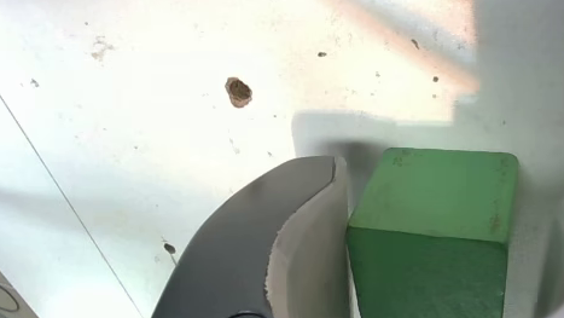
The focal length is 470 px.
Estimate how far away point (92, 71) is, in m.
0.172
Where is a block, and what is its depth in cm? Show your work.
Location: (429, 229)
Edge pixels: (348, 233), (508, 250)
Apparent span = √((508 - 348)² + (250 - 233)²) = 161 px
Actual span ≈ 3.9 cm
Distance = focal length × actual span / apparent span = 470 × 3.9 / 161 = 11.4 cm
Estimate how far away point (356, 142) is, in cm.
15.3
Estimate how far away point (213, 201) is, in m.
0.193
